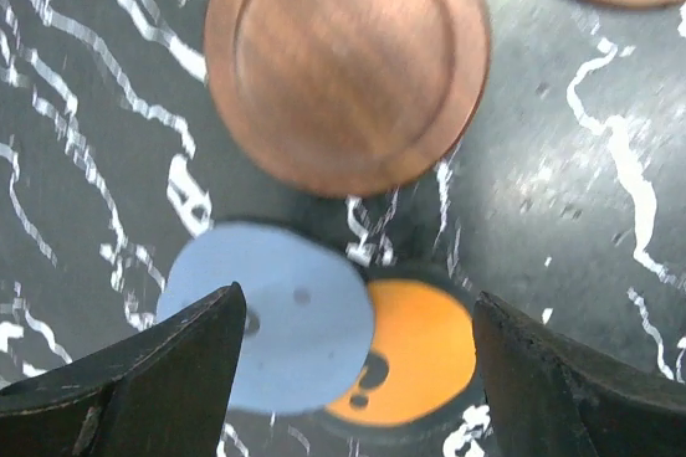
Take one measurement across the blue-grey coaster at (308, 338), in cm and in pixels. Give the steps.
Physical size ≈ 8.1 cm
Edges: (207, 232), (338, 395)
Size in the image = √((338 - 207)² + (395 - 232)²) = 209 px
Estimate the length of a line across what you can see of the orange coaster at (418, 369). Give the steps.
Physical size ≈ 4.2 cm
Edges: (371, 348), (470, 381)
Size in the image = √((470 - 371)² + (381 - 348)²) = 104 px
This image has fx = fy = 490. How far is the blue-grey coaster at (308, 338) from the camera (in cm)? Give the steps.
Depth = focal length · physical size / size in the image = 490 · 8.1 / 209 = 19.0 cm
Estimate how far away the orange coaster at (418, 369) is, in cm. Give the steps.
Depth = focal length · physical size / size in the image = 490 · 4.2 / 104 = 19.8 cm
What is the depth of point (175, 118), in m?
0.168
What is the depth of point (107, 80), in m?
0.165
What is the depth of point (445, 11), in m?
0.144
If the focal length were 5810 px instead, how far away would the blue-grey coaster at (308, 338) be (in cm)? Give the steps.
Depth = focal length · physical size / size in the image = 5810 · 8.1 / 209 = 225.2 cm
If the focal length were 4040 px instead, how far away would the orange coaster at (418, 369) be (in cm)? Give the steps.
Depth = focal length · physical size / size in the image = 4040 · 4.2 / 104 = 163.2 cm
